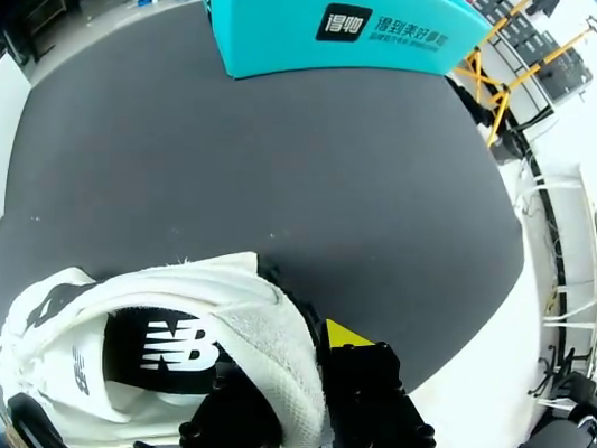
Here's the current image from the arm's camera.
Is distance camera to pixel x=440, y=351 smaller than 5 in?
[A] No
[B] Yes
[A] No

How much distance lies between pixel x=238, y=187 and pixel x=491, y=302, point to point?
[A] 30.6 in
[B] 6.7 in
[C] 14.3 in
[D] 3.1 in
[C] 14.3 in

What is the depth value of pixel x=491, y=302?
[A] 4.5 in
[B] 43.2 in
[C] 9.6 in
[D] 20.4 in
[C] 9.6 in

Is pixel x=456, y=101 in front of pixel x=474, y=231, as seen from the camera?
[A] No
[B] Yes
[A] No

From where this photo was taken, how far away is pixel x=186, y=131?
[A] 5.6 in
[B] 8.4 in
[B] 8.4 in

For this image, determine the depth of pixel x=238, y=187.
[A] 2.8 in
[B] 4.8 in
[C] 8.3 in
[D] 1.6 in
[C] 8.3 in

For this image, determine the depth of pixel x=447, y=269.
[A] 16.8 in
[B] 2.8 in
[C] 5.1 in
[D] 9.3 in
[D] 9.3 in

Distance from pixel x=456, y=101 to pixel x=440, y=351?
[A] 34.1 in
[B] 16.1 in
[B] 16.1 in

